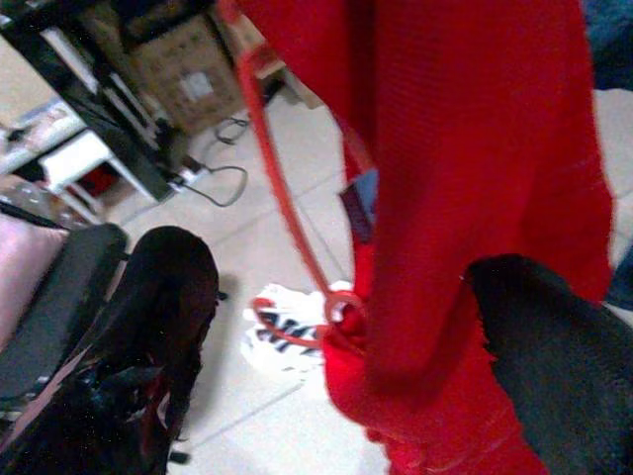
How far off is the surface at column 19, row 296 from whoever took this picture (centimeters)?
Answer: About 80 cm.
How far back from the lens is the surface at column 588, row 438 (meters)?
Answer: Depth: 0.06 m.
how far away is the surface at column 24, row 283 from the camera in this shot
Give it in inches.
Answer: That's 32 in.
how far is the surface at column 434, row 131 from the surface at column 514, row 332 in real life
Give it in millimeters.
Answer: About 44 mm apart.
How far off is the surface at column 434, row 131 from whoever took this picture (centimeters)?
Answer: About 7 cm from the camera.
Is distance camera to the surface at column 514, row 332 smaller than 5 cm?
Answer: no
